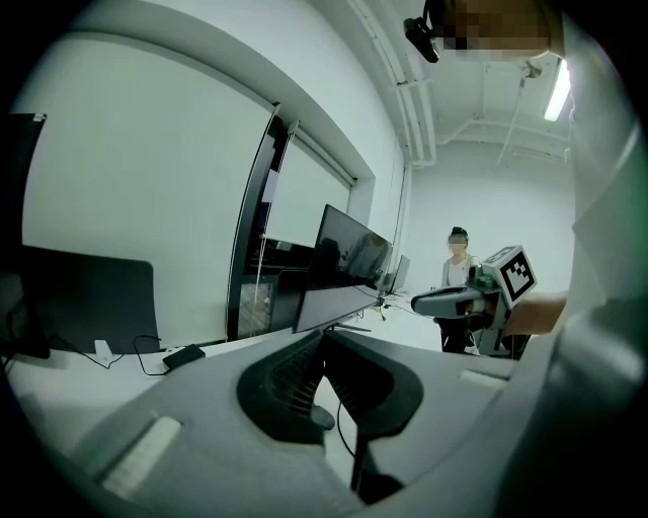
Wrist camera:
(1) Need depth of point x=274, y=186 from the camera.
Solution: About 71.7 cm.
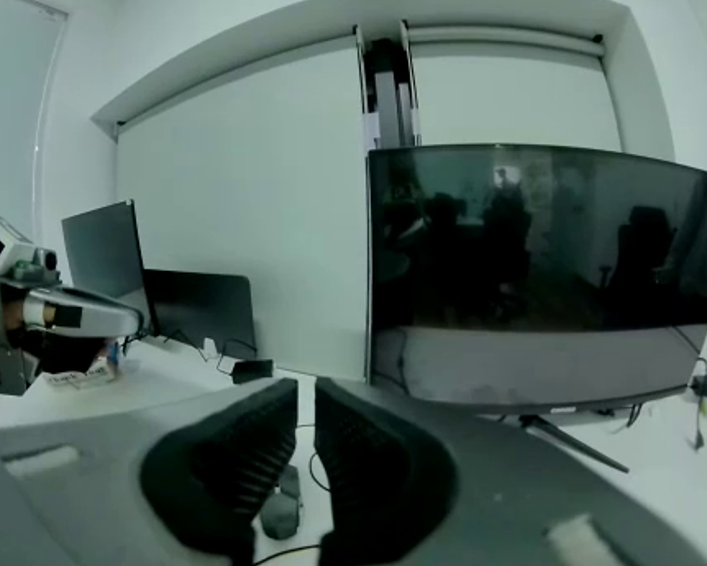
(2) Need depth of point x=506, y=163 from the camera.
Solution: About 25.0 cm.
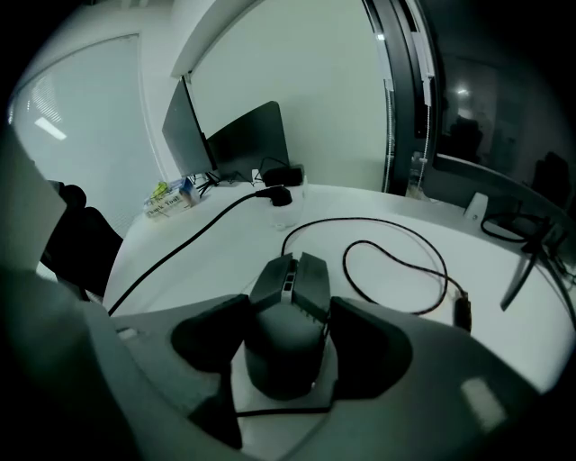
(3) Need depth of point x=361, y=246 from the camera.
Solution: About 16.4 cm.
